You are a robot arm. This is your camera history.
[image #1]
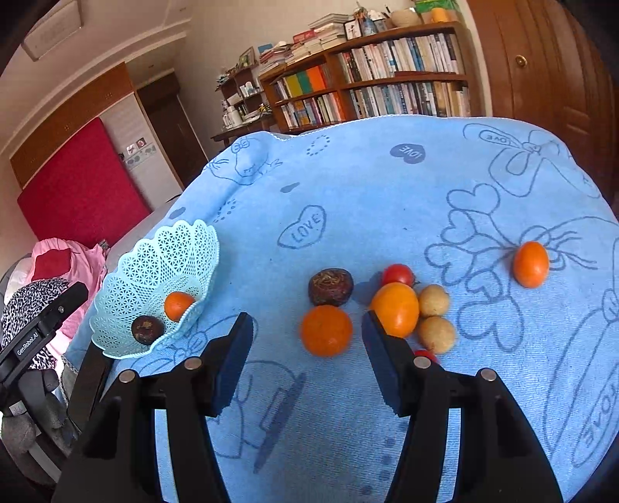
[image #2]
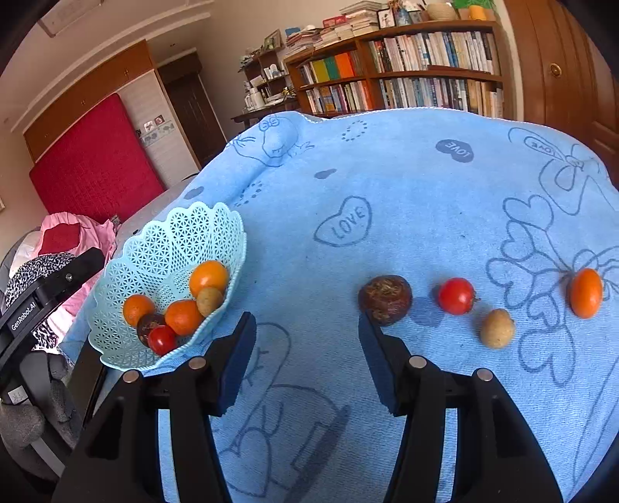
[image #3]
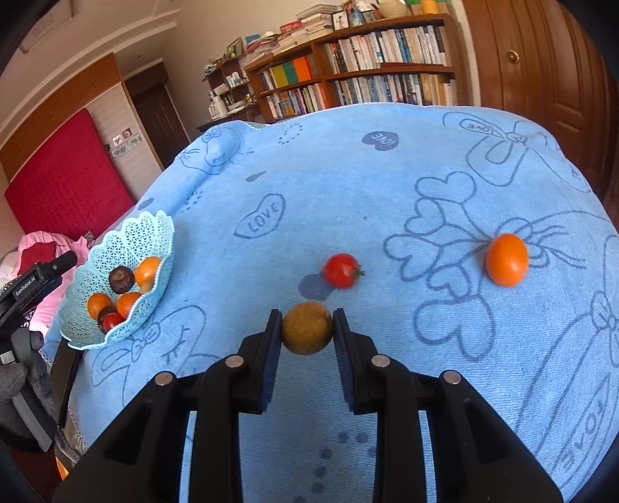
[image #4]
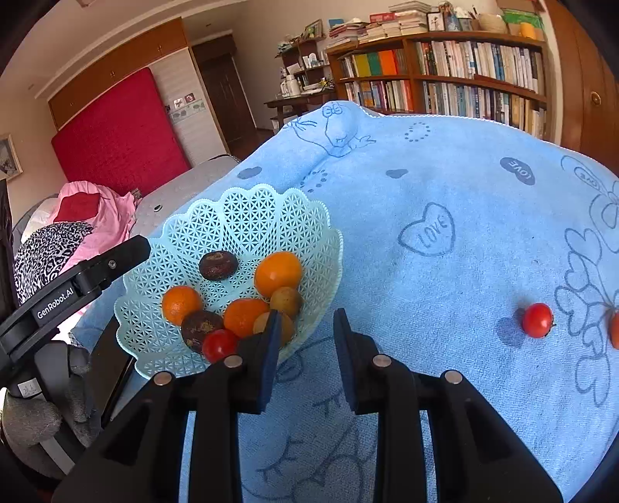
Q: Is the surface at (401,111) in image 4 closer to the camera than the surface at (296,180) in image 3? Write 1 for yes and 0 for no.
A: 0
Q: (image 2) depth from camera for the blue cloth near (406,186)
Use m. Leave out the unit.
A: 0.262
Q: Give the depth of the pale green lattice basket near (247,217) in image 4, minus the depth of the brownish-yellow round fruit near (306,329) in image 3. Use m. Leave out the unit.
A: 0.157
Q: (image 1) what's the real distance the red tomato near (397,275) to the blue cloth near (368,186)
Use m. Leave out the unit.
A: 0.177
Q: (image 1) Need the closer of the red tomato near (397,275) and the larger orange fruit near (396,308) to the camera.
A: larger orange fruit
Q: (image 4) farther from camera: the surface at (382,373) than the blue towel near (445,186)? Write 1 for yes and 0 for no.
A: 0
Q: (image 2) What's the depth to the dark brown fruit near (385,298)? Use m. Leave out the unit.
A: 0.154
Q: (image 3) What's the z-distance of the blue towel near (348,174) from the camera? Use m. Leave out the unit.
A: 0.291
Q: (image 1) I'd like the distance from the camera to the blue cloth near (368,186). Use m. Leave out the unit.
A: 0.316
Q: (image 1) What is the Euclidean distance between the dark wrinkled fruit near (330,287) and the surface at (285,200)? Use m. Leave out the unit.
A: 0.204
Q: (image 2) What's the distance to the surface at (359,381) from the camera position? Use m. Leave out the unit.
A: 0.138
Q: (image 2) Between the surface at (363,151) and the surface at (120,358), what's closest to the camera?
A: surface at (120,358)
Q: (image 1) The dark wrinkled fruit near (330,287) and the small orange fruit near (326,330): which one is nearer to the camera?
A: small orange fruit
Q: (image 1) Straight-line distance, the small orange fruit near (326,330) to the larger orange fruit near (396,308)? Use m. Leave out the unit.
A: 0.050
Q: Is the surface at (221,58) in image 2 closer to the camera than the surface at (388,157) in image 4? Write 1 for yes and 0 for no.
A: 0
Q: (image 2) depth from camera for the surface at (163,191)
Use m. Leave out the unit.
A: 2.754
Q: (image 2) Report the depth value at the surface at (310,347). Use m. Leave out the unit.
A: 0.167
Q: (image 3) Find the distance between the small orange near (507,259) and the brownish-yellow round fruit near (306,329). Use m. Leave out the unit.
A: 0.144
